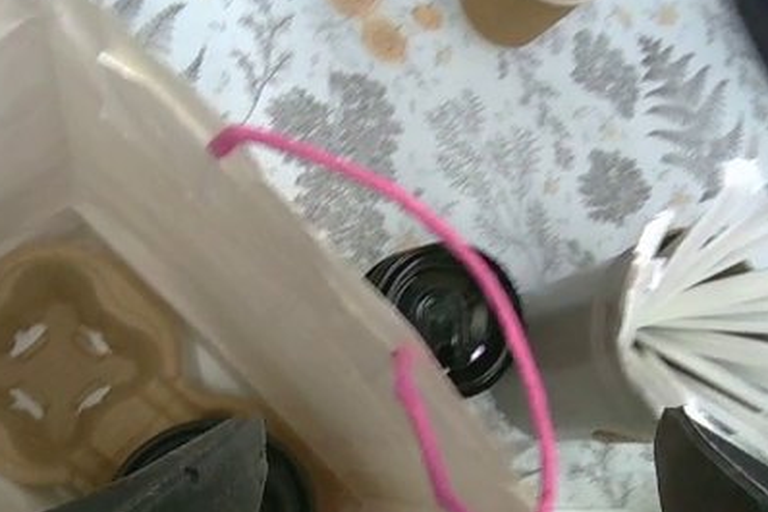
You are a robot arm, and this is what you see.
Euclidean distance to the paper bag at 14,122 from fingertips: 199 millimetres.
